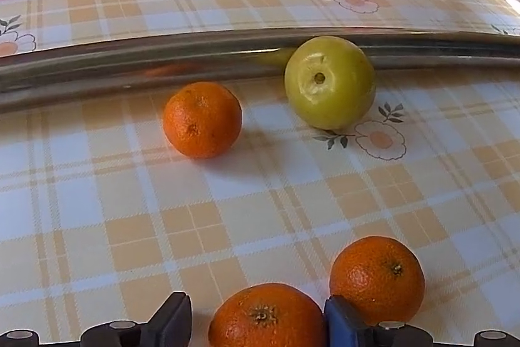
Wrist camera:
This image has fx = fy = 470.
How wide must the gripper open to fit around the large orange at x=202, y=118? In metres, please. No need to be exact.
0.04

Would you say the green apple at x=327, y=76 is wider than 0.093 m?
No

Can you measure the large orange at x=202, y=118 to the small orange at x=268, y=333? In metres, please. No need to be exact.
0.10

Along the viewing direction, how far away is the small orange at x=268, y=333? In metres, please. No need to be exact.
0.14

